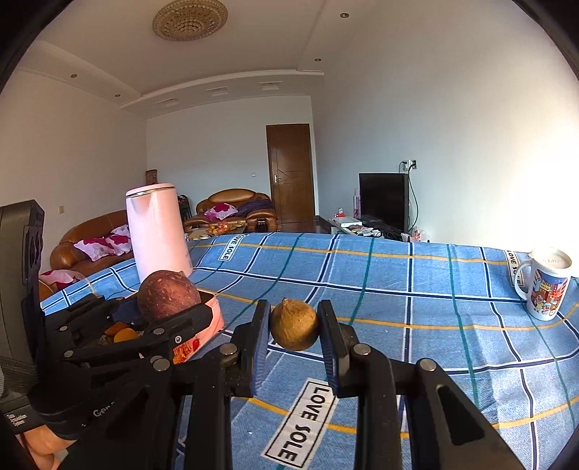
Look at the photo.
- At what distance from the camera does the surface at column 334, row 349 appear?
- The depth is 7.7 centimeters.
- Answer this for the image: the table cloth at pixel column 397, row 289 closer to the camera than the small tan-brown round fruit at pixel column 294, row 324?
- no
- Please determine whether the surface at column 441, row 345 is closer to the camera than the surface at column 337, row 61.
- yes
